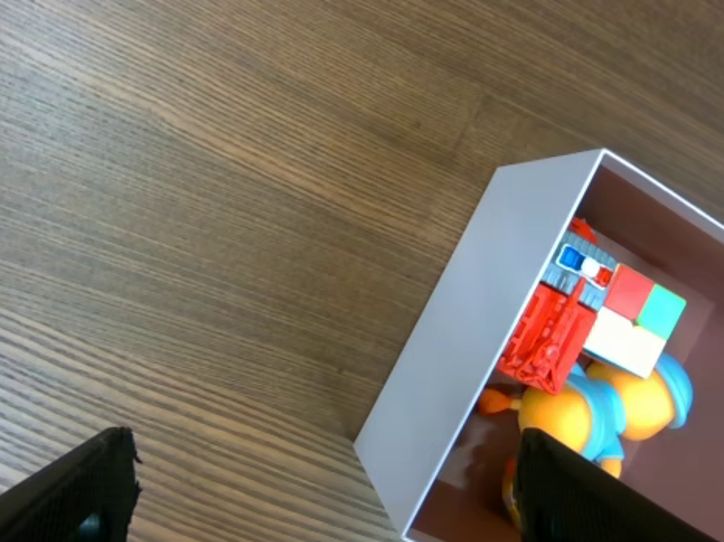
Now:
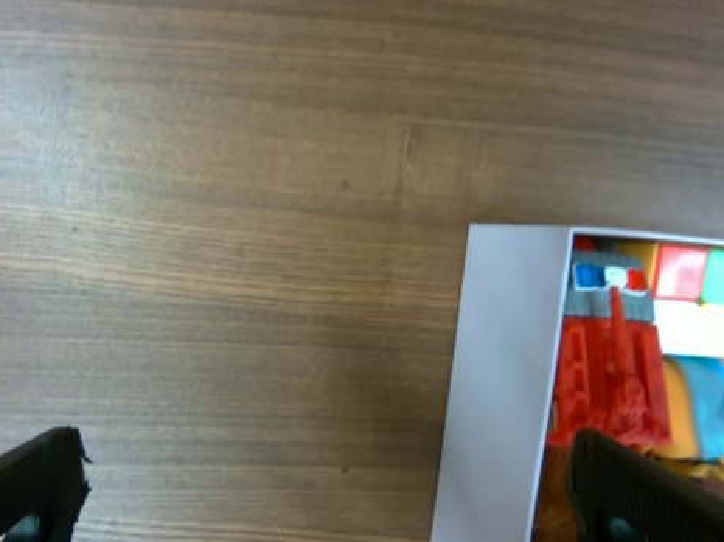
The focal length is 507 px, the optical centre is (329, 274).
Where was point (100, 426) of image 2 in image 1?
[141, 263]
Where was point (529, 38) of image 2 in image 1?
[594, 59]
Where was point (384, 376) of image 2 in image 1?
[398, 298]
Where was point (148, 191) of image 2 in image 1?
[254, 71]
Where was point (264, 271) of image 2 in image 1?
[329, 173]
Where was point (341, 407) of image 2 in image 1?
[354, 313]
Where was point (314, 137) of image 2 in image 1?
[405, 76]
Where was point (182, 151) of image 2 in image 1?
[294, 47]
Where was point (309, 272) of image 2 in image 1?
[366, 187]
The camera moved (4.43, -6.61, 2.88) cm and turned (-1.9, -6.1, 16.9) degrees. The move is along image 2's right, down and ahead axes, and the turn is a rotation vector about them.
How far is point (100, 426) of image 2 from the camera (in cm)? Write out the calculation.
In image 1: (141, 263)
Lens distortion: small
With the camera's turn undone = (141, 263) rotated by (1.9, 6.1, -16.9) degrees = (202, 293)
Disparity in y = 293 − 426 = -133 px
Pixels from centre = 293 − 274 = 19 px
Depth = (focal length × move down − pixels from centre × move ahead) ÷ disparity = (507 × (-6.61) − 19 × 2.88) ÷ (-133) = (-3351.27 − 54.72) ÷ (-133) = -3405.99 ÷ (-133) = 25.6 cm
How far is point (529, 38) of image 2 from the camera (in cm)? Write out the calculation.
In image 1: (594, 59)
Lens distortion: small
With the camera's turn undone = (594, 59) rotated by (1.9, 6.1, -16.9) degrees = (587, -56)
Disparity in y = -56 − 38 = -94 px
Pixels from centre = -56 − 274 = -330 px
Depth = (focal length × move down − pixels from centre × move ahead) ÷ disparity = (507 × (-6.61) − (-330) × 2.88) ÷ (-94) = (-3351.27 − (-950.4)) ÷ (-94) = -2400.87 ÷ (-94) = 25.5 cm
